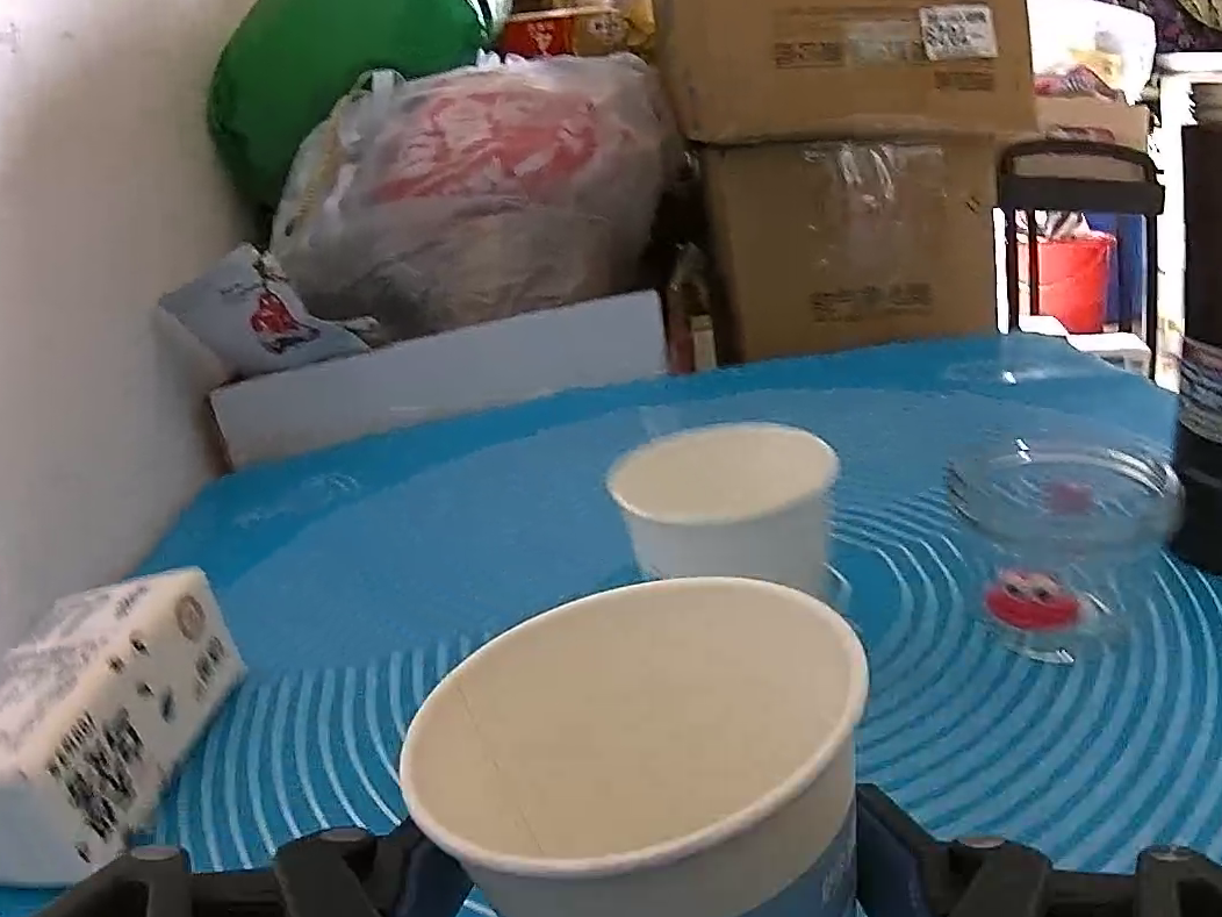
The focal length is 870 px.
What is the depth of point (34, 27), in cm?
34.6
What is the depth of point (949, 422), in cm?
47.6
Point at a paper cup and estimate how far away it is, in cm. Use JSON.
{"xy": [658, 761], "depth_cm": 13.3}
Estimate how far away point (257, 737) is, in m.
0.295
